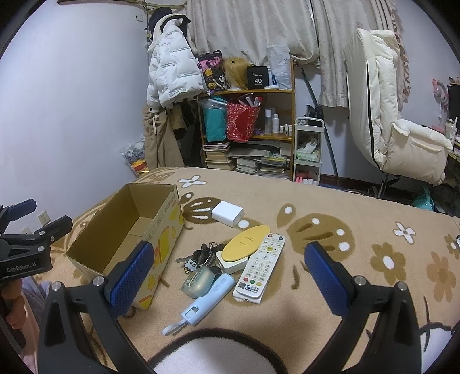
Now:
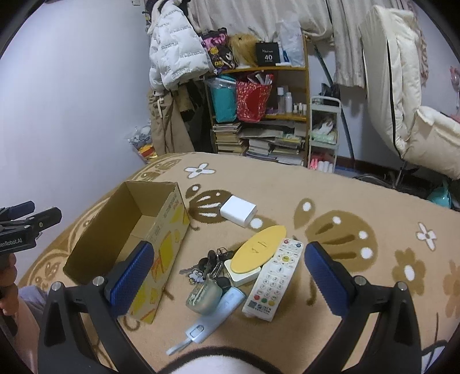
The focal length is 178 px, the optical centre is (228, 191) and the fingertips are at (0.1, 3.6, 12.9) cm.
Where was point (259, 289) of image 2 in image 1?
[247, 273]
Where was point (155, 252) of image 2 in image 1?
[155, 244]
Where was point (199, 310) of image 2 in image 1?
[194, 292]
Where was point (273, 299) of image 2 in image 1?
[260, 280]
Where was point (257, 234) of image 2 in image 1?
[244, 232]
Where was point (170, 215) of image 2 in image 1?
[169, 211]
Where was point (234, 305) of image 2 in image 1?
[225, 288]
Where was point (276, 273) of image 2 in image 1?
[261, 260]
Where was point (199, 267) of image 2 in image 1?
[194, 258]
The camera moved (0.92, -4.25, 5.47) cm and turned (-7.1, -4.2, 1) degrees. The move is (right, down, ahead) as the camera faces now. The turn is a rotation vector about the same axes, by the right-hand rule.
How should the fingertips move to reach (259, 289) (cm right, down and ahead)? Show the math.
Match in image 1: (247, 273)
Lens distortion: too large to triangulate
Depth ≈ 22.6 cm
Right of the camera ≈ 4.4 cm
Down from the camera ≈ 14.2 cm
From the fingertips = (right, down, depth) - fingertips = (4.4, 14.2, 22.6) - (0.1, 3.6, 12.9) = (4.3, 10.6, 9.7) cm
Between the fingers? no
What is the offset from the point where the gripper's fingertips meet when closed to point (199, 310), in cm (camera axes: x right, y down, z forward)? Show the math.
Match in image 1: (194, 292)
Lens distortion: too large to triangulate
Depth ≈ 20.9 cm
Right of the camera ≈ -4.2 cm
Down from the camera ≈ 16.9 cm
From the fingertips = (right, down, depth) - fingertips = (-4.2, 16.9, 20.9) - (0.1, 3.6, 12.9) = (-4.3, 13.3, 8.0) cm
Between the fingers? no
